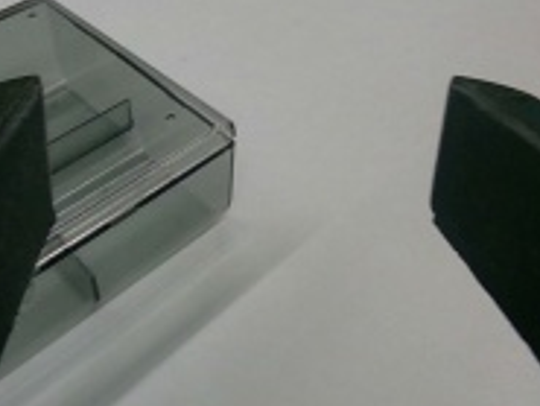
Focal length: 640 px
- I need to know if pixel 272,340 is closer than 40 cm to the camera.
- Yes.
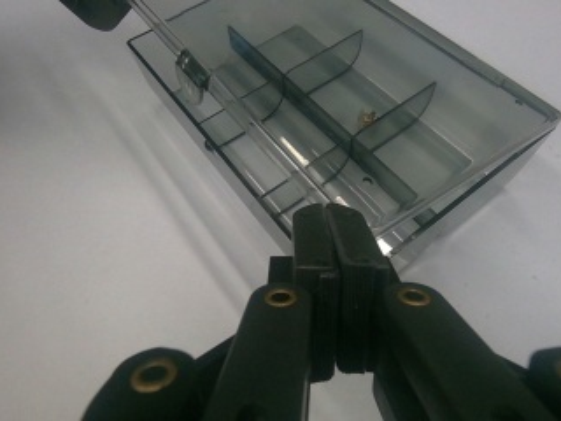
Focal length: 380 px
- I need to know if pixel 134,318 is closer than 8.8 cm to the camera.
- No.
